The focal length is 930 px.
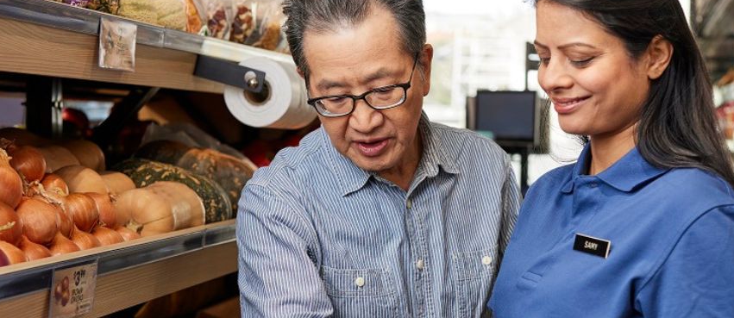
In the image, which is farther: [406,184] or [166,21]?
[166,21]

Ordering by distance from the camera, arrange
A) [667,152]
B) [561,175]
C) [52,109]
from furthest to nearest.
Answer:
[52,109]
[561,175]
[667,152]

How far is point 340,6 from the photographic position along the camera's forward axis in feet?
5.33

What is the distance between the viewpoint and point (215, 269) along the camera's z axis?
7.67 feet

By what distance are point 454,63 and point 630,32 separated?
19.2ft

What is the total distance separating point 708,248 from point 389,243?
69 centimetres

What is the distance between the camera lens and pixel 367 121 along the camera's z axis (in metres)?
1.62

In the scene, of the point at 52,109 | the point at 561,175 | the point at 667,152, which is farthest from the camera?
the point at 52,109

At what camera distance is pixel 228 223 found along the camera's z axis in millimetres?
2423

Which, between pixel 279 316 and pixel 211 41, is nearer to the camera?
pixel 279 316

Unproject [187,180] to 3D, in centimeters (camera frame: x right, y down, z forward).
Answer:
(-48, 6, 252)

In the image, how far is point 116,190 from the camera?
235 cm

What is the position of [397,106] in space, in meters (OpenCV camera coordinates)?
(0.05, -0.09, 1.63)

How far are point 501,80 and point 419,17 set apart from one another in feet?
17.9

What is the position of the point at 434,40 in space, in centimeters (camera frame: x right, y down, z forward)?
(52, -91, 719)

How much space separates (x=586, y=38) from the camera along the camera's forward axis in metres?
1.34

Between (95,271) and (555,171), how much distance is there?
34.1 inches

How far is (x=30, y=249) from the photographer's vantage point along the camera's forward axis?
1.76 meters

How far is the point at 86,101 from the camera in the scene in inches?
137

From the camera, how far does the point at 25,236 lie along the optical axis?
180cm

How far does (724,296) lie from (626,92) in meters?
0.35

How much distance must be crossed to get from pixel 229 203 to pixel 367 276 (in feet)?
3.18

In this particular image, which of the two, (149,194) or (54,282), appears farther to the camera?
(149,194)
